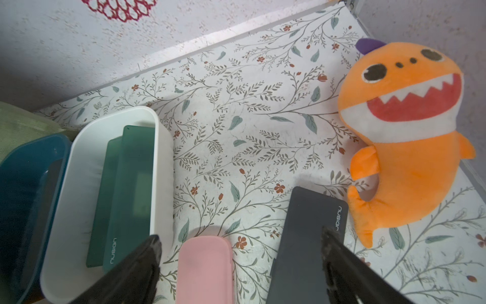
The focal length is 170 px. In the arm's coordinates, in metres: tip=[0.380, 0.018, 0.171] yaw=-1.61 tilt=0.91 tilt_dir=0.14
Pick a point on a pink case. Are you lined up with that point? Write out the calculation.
Pink case: at (205, 278)
Going straight down, the gripper lands at: (266, 237)
Offset right in the image ≈ -0.085 m
Offset up in the image ≈ -0.047 m
Image right, in the arm's axes = (cos(yaw), sin(yaw)) = (cos(-1.61), sin(-1.61)) = (-0.039, -0.999)
Image up, in the arm's axes = (-sin(yaw), cos(yaw)) = (0.999, -0.039)
Move = offset right × image right + offset up × image up = -0.085 × (-0.039, -0.999) + (-0.047) × (0.999, -0.039) = (-0.044, 0.087) m
Target = tip + move = (0.380, 0.018) + (-0.044, 0.087) = (0.336, 0.105) m
Distance to move = √((-0.044)² + 0.087²) = 0.097 m
Lined up (within 0.02 m)? 0.097 ≥ 0.02, so no
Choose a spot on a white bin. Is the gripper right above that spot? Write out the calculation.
White bin: at (66, 277)
Going straight down, the gripper lands at: (266, 237)
Offset right in the image ≈ -0.264 m
Offset up in the image ≈ -0.047 m
Image right, in the arm's axes = (cos(yaw), sin(yaw)) = (cos(-1.61), sin(-1.61)) = (-0.039, -0.999)
Image up, in the arm's axes = (-sin(yaw), cos(yaw)) = (0.999, -0.039)
Move = offset right × image right + offset up × image up = -0.264 × (-0.039, -0.999) + (-0.047) × (0.999, -0.039) = (-0.037, 0.266) m
Target = tip + move = (0.380, 0.018) + (-0.037, 0.266) = (0.343, 0.284) m
Distance to move = √((-0.037)² + 0.266²) = 0.269 m
Lined up (within 0.02 m)? 0.269 ≥ 0.02, so no
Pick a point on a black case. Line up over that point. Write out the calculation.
Black case: at (297, 285)
Going straight down, the gripper lands at: (266, 237)
Offset right in the image ≈ 0.036 m
Offset up in the image ≈ -0.046 m
Image right, in the arm's axes = (cos(yaw), sin(yaw)) = (cos(-1.61), sin(-1.61)) = (-0.039, -0.999)
Image up, in the arm's axes = (-sin(yaw), cos(yaw)) = (0.999, -0.039)
Move = offset right × image right + offset up × image up = 0.036 × (-0.039, -0.999) + (-0.046) × (0.999, -0.039) = (-0.047, -0.034) m
Target = tip + move = (0.380, 0.018) + (-0.047, -0.034) = (0.333, -0.016) m
Distance to move = √((-0.047)² + (-0.034)²) = 0.058 m
Lined up before moving (within 0.02 m)? 0.058 ≥ 0.02, so no
